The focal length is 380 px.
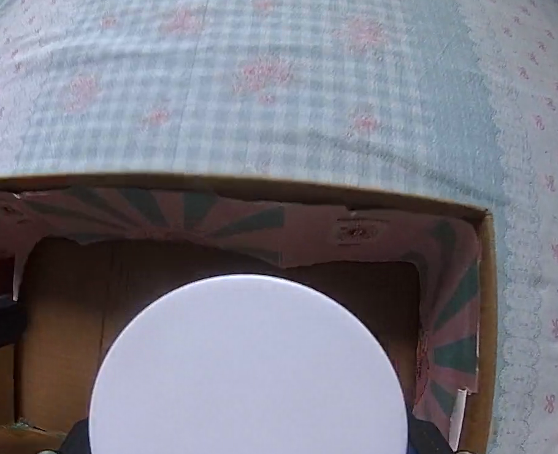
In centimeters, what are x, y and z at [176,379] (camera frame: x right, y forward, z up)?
(-2.1, 7.1, -3.1)

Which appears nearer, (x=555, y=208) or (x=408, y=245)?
(x=408, y=245)

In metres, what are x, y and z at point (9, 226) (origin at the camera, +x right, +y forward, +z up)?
(-0.194, 0.222, 0.009)

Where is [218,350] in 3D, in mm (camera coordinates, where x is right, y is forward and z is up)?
(-12, 73, -25)

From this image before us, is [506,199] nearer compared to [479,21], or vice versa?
[506,199]

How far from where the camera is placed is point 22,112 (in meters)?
0.30

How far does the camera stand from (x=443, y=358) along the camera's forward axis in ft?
0.59

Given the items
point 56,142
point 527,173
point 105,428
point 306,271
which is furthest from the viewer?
point 56,142

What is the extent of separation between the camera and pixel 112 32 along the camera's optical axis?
1.070 feet

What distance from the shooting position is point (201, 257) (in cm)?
24.9

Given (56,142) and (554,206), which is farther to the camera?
(56,142)

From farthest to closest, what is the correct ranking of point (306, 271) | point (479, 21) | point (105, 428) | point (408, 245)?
point (479, 21) → point (306, 271) → point (408, 245) → point (105, 428)

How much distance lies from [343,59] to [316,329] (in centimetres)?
28.2

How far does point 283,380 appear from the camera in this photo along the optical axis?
0.07 meters

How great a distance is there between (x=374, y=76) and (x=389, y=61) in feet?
0.09

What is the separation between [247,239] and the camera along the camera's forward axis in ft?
0.71

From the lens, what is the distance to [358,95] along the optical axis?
11.29 inches

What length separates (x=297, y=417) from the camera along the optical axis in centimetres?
6.9

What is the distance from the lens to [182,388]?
0.07 meters

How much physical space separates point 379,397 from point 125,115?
11.73 inches

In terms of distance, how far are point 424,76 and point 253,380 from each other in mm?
307

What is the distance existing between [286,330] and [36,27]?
48.5 cm

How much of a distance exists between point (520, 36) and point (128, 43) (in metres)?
0.41
